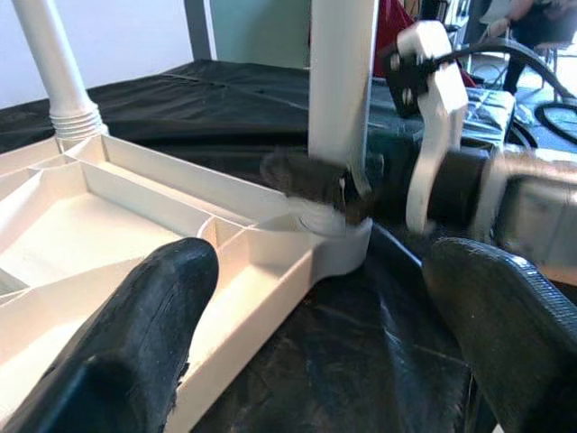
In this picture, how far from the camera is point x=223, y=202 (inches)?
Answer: That's 12.2 in.
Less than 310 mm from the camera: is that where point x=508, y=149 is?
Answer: yes
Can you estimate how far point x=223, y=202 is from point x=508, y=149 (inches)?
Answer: About 8.2 in, straight-line.
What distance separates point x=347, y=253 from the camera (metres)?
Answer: Close to 0.248 m.
